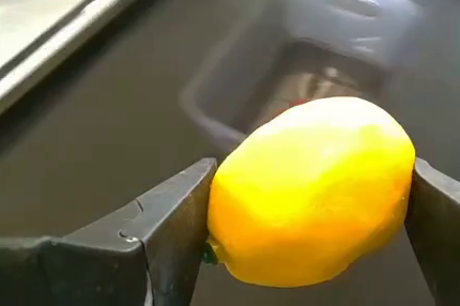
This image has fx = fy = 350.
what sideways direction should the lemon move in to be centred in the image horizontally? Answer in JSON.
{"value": "left"}
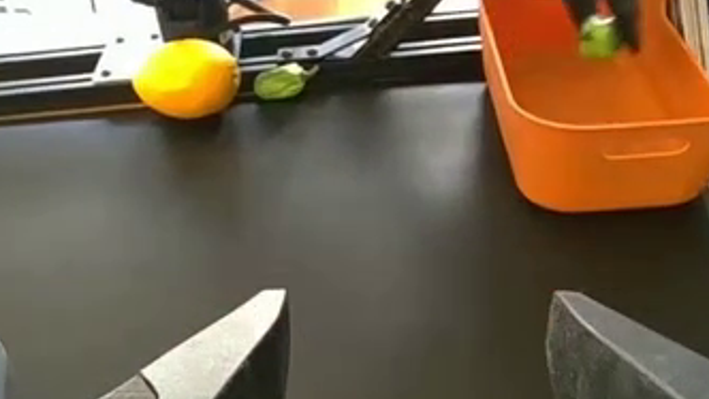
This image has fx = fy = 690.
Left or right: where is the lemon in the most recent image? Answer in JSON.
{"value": "left"}
